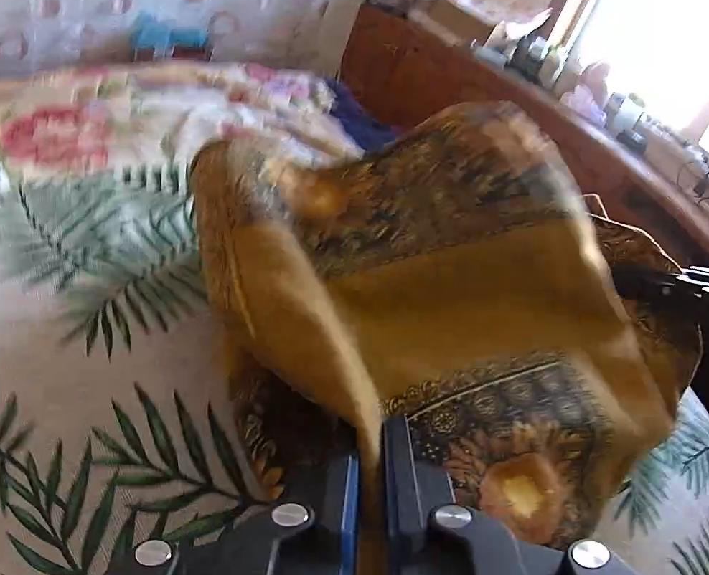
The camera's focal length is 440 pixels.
Q: In terms of distance from the camera, does the wooden dresser at <492, 84> exceed the mustard-yellow patterned cloth at <456, 300>? True or false?
A: True
Q: closer to camera: pixel <54, 481> or pixel <621, 80>? Reply in plain English.
A: Between pixel <54, 481> and pixel <621, 80>, the one closer to the camera is pixel <54, 481>.
Q: I need the actual distance from the mustard-yellow patterned cloth at <456, 300> to the wooden dresser at <492, 84>, not the on-screen one. Reply in plain English.
A: A string stretched from the mustard-yellow patterned cloth at <456, 300> to the wooden dresser at <492, 84> would measure 152.6 centimetres.
Q: depth of pixel <650, 490>
Reply in plain English.
A: Pixel <650, 490> has a depth from the camera of 19.5 centimetres.
Q: I'm trying to tell which is farther from the camera, pixel <267, 447> or pixel <641, 512>. Reply in plain English.
A: Of pixel <267, 447> and pixel <641, 512>, the one with the larger depth is pixel <641, 512>.
Q: what is distance of pixel <219, 472> to the camera
Reply in plain English.
A: Measured from the camera, pixel <219, 472> is 14.6 centimetres away.
